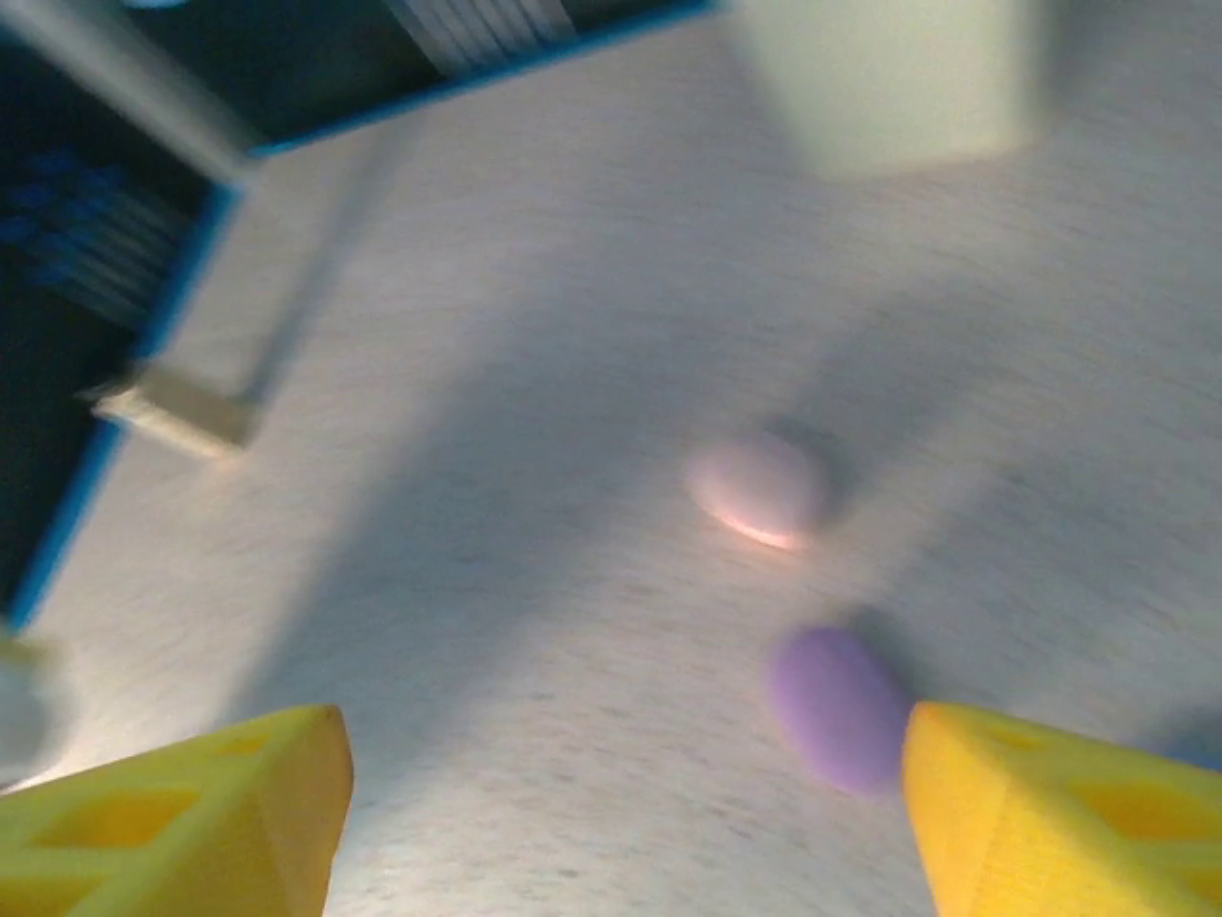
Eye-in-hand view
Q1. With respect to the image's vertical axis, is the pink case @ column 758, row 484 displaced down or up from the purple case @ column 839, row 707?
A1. up

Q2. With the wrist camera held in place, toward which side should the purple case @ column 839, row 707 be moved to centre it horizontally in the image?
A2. left

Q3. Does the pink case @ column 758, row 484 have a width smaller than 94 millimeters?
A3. yes

